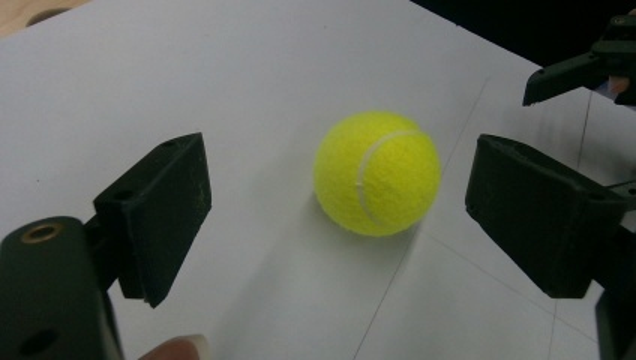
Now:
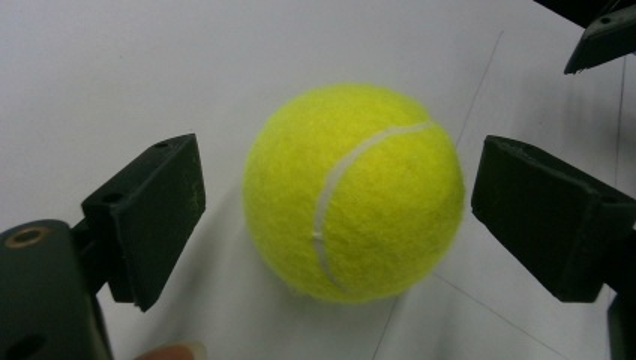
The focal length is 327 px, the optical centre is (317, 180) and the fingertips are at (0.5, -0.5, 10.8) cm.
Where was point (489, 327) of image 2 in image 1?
[471, 274]
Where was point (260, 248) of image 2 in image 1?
[325, 198]
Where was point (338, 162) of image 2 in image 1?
[369, 147]
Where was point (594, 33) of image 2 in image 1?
[534, 80]
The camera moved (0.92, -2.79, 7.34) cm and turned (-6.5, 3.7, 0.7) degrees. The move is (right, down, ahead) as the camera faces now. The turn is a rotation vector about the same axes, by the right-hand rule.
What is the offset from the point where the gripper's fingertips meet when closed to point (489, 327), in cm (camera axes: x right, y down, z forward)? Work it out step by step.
In image 1: (471, 274)
Lens distortion: small
Corrected for the turn = (471, 274) rotated by (6.5, -3.7, -0.7) degrees = (443, 231)
Parallax in y = 231 - 327 = -96 px
Pixels from centre = 231 - 180 = 51 px
Depth = (focal length * move down - pixels from centre * move ahead) / parallax = (327 * (-2.79) - 51 * 7.34) / (-96) = (-912.33 - 374.34) / (-96) = -1286.67 / (-96) = 13.4 cm
Right of the camera = (x - centre x) * depth / focal length = (489 - 317) * 13.4 / 327 = 7.0 cm
Down from the camera = (y - centre y) * depth / focal length = (327 - 180) * 13.4 / 327 = 6.0 cm
Offset = (right, down, depth) - fingertips = (7.0, 6.0, 13.4) - (0.5, -0.5, 10.8) = (6.5, 6.5, 2.6) cm
Between the fingers? no
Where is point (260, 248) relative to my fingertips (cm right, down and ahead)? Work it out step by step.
In image 1: (325, 198)
Lens distortion: small
Corrected for the turn = (325, 198) rotated by (6.5, -3.7, -0.7) degrees = (304, 161)
Parallax in y = 161 - 248 = -87 px
Pixels from centre = 161 - 180 = -19 px
Depth = (focal length * move down - pixels from centre * move ahead) / parallax = (327 * (-2.79) - (-19) * 7.34) / (-87) = (-912.33 - (-139.46)) / (-87) = -772.87 / (-87) = 8.9 cm
Right of the camera = (x - centre x) * depth / focal length = (260 - 317) * 8.9 / 327 = -1.6 cm
Down from the camera = (y - centre y) * depth / focal length = (248 - 180) * 8.9 / 327 = 1.9 cm
Offset = (right, down, depth) - fingertips = (-1.6, 1.9, 8.9) - (0.5, -0.5, 10.8) = (-2.1, 2.4, -1.9) cm
Between the fingers? maybe
